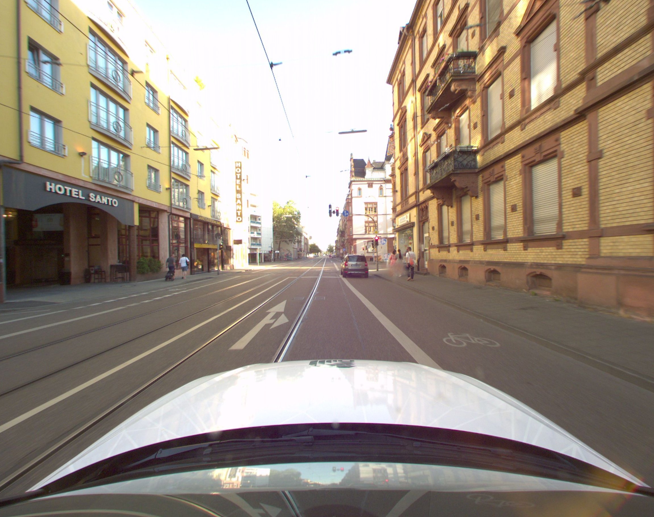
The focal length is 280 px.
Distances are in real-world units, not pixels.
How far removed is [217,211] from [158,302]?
21986 mm

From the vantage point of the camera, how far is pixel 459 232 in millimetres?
13008

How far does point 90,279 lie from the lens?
666 inches

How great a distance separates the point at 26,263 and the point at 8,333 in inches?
702

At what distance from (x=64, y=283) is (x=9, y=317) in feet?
32.7

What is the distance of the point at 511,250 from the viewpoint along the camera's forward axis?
9.26 metres

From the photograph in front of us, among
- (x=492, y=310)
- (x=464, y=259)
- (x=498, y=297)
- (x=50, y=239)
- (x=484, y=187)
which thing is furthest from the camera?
(x=50, y=239)

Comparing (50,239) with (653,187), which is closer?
(653,187)

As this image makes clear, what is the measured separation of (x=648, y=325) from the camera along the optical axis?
4819mm

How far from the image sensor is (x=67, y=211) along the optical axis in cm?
1668

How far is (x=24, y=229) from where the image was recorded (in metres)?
17.0

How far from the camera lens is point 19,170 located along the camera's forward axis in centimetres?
1065

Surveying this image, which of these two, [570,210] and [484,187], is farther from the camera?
[484,187]

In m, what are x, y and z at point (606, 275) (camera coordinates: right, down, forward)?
(5.90, 0.36, 5.80)

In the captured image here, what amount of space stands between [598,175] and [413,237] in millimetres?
12976

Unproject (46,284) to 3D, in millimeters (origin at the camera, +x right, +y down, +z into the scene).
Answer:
(-13638, 1264, 13520)

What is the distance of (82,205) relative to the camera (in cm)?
1760

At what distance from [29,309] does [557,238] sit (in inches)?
580

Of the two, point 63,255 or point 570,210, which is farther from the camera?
point 63,255

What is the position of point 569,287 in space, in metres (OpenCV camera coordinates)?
(6.11, 0.72, 6.95)

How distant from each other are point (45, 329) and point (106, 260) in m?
15.0

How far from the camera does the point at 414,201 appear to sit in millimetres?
18613

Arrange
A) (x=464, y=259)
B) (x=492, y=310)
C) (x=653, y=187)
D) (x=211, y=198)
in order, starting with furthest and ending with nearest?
(x=211, y=198)
(x=464, y=259)
(x=492, y=310)
(x=653, y=187)
